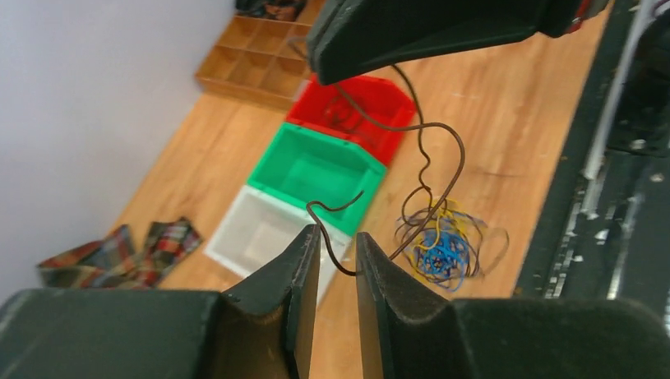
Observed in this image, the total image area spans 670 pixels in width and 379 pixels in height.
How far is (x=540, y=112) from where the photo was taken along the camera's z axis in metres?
0.543

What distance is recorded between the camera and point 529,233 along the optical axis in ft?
1.569

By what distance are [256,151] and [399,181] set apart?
0.283m

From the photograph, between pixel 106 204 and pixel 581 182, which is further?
pixel 106 204

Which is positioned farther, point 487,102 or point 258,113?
point 258,113

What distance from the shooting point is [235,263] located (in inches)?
20.55

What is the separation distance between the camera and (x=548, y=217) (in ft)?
1.578

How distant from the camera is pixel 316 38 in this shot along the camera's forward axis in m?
0.108

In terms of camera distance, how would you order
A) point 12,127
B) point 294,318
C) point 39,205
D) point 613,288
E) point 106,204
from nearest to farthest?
point 294,318 → point 613,288 → point 12,127 → point 39,205 → point 106,204

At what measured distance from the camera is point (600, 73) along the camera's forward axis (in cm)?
53.9

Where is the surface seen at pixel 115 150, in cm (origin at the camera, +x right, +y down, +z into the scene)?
(-41.7, -7.3, 67.3)

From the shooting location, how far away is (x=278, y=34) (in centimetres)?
75.3

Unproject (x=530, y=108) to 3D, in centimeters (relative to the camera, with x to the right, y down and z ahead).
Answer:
(30.7, -12.7, 55.0)

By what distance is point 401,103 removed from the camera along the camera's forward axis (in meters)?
0.572

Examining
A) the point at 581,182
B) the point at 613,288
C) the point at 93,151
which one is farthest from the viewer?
the point at 93,151

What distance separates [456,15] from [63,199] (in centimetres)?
72.5

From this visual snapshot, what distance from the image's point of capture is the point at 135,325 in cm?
3.3

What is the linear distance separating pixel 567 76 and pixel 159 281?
0.757 m

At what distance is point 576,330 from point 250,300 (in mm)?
59

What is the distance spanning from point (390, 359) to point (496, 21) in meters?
0.118

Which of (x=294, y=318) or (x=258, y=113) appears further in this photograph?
(x=258, y=113)

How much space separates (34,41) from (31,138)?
0.477 ft

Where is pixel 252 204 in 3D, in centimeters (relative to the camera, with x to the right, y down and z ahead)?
(-13.1, 2.4, 56.9)
